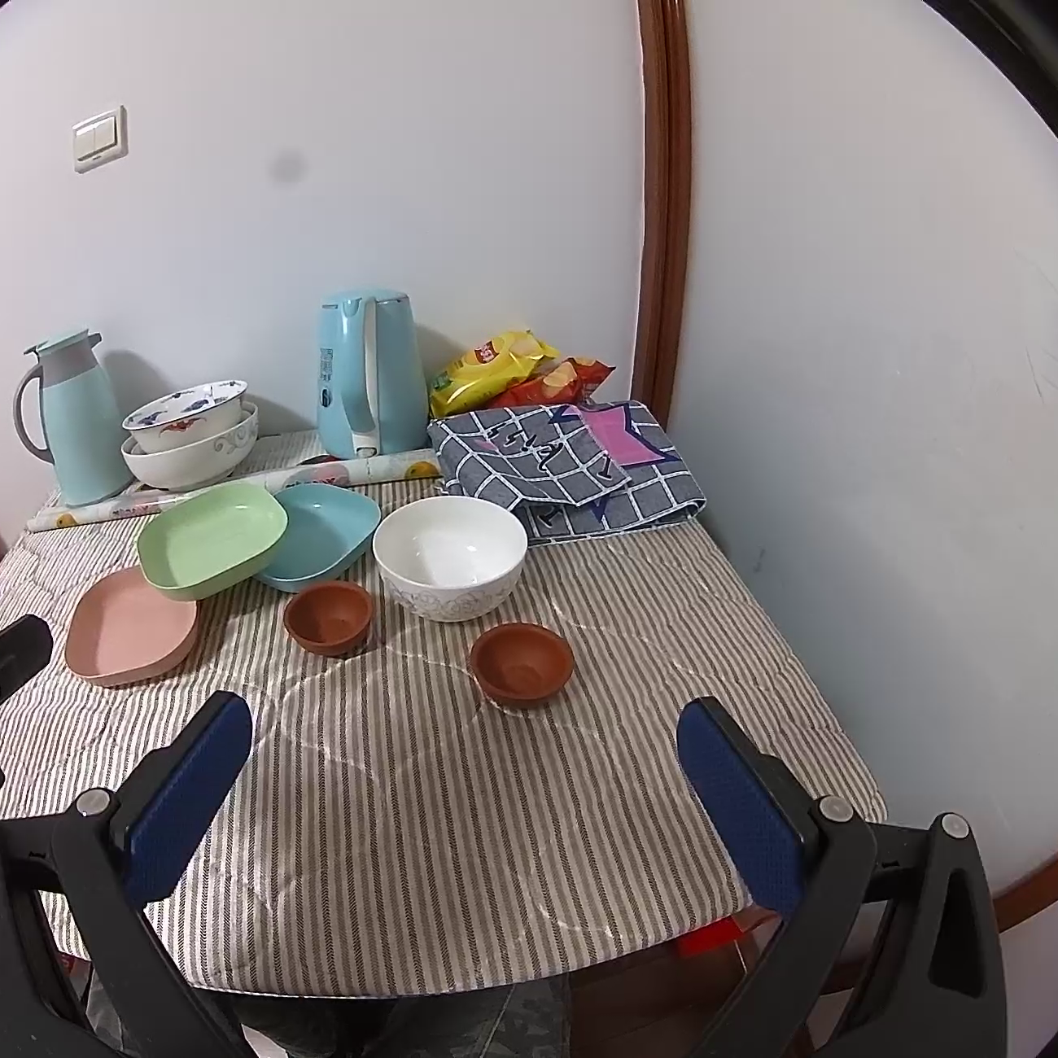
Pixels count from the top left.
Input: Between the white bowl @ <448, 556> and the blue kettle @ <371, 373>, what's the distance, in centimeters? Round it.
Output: 24 cm
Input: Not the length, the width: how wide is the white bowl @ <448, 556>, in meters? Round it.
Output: 0.12 m
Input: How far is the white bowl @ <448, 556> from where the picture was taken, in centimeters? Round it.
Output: 45 cm
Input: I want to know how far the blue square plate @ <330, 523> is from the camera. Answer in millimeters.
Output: 511 mm
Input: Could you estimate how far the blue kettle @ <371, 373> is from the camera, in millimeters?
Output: 534 mm
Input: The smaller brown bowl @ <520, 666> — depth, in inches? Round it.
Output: 14 in
